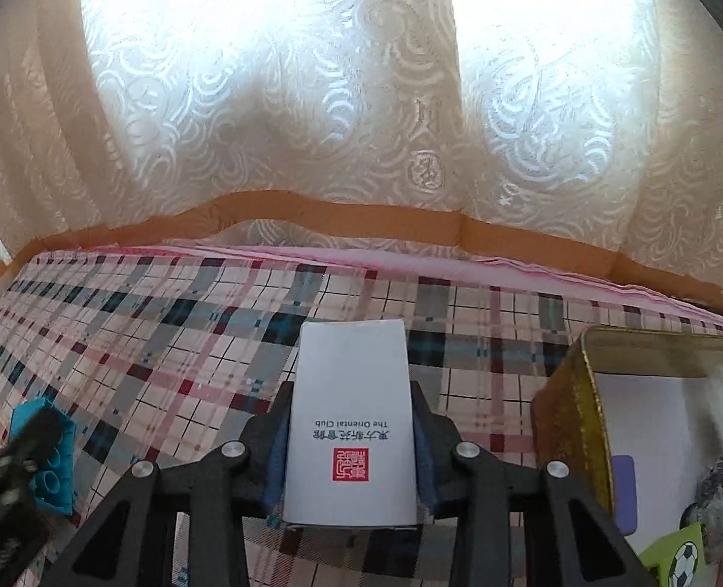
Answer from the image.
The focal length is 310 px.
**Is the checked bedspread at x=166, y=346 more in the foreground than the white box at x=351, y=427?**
no

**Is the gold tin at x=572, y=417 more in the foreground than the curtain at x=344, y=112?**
yes

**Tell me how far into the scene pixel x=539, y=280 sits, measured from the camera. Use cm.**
approximately 20.5 cm

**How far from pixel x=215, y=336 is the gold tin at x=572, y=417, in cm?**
approximately 19.6 cm

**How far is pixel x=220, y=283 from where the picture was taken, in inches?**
approximately 8.5 in

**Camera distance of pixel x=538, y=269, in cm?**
approximately 21.4 cm

